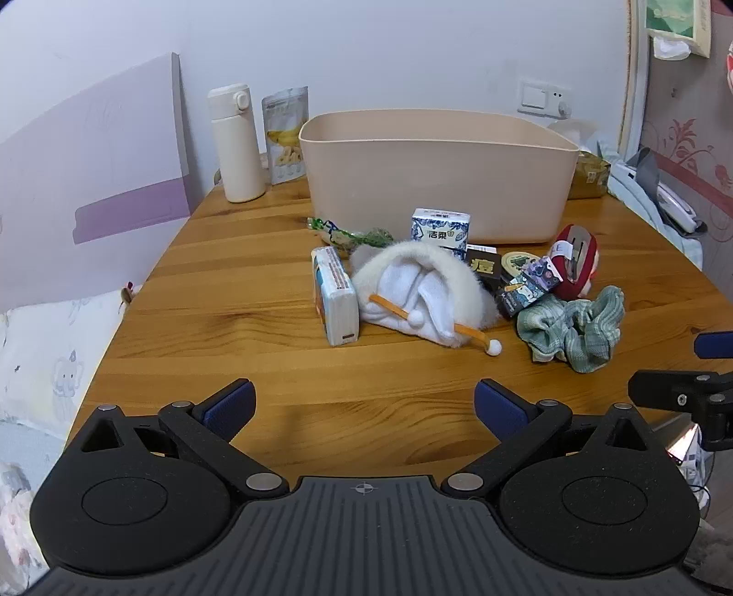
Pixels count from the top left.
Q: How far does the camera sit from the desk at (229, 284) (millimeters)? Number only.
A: 325
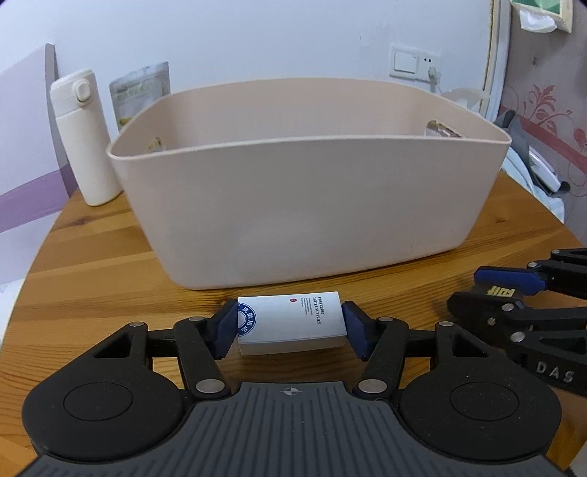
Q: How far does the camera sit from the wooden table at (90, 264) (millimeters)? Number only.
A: 225
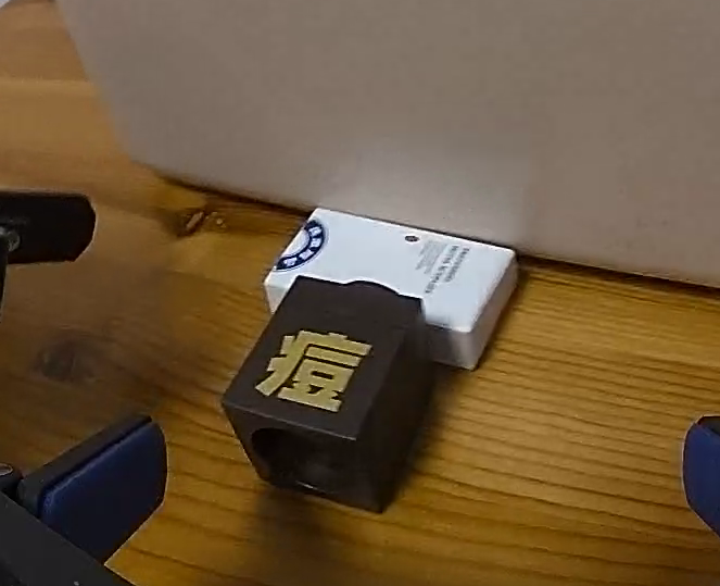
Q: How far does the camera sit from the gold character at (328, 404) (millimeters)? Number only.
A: 167
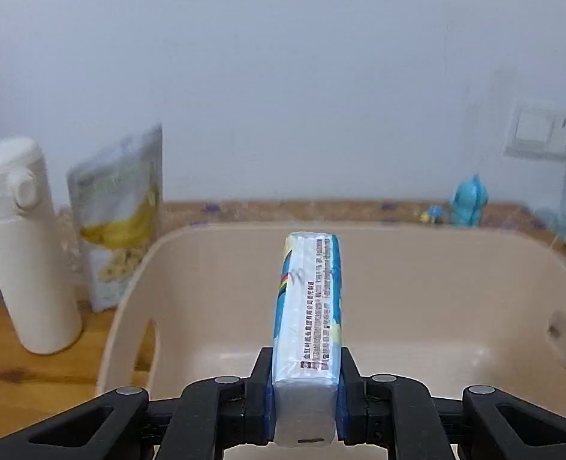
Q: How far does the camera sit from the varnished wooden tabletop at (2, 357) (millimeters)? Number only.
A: 344
